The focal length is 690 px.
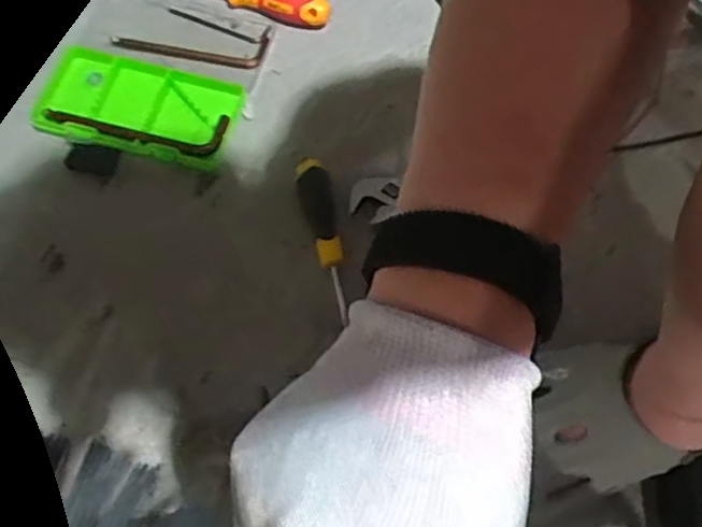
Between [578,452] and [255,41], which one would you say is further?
[255,41]

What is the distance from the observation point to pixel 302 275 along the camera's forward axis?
618 mm

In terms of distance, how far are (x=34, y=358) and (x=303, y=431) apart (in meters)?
0.436

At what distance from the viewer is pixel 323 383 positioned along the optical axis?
227 millimetres

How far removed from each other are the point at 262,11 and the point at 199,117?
0.147 m

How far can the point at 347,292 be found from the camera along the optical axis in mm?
610

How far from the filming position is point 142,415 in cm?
54.7

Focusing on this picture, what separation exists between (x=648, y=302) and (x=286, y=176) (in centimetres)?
33.8

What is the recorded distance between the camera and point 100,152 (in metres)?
0.643

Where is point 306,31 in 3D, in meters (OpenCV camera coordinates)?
(-0.046, -0.241, 0.718)

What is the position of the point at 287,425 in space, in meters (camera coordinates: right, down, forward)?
(-0.020, 0.051, 0.217)

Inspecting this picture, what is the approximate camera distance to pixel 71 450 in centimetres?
52.8

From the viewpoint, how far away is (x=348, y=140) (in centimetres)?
65.4

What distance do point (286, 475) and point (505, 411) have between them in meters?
0.070

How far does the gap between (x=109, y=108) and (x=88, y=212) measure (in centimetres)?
11.9

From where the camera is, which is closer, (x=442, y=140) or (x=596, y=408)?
(x=442, y=140)

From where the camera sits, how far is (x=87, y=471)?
524mm

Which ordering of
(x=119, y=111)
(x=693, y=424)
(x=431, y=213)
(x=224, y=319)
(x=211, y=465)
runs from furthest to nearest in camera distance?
(x=119, y=111) → (x=224, y=319) → (x=211, y=465) → (x=693, y=424) → (x=431, y=213)

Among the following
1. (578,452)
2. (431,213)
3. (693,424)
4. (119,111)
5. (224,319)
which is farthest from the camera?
(119,111)

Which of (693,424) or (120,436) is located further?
(120,436)

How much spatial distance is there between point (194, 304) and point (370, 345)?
15.55 inches

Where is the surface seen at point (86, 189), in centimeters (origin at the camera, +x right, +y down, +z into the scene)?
(-24.3, -6.8, 63.3)

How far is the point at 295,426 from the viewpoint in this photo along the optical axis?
0.214 meters
